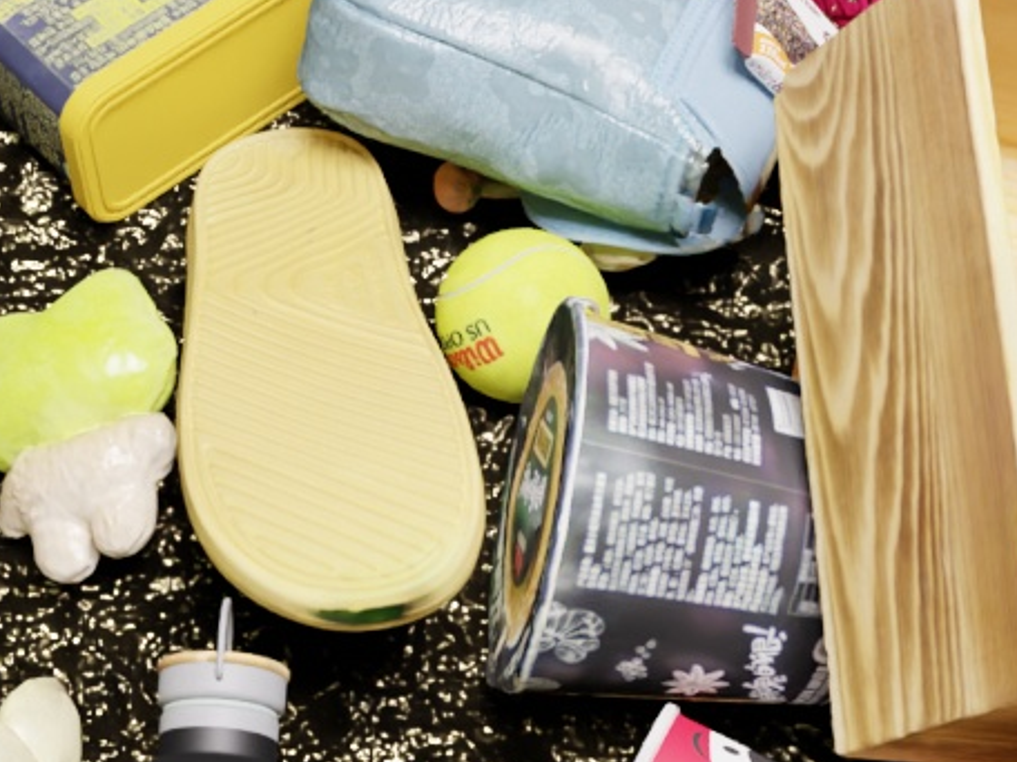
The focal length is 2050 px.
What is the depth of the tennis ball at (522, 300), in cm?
76.8
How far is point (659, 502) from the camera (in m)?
0.63
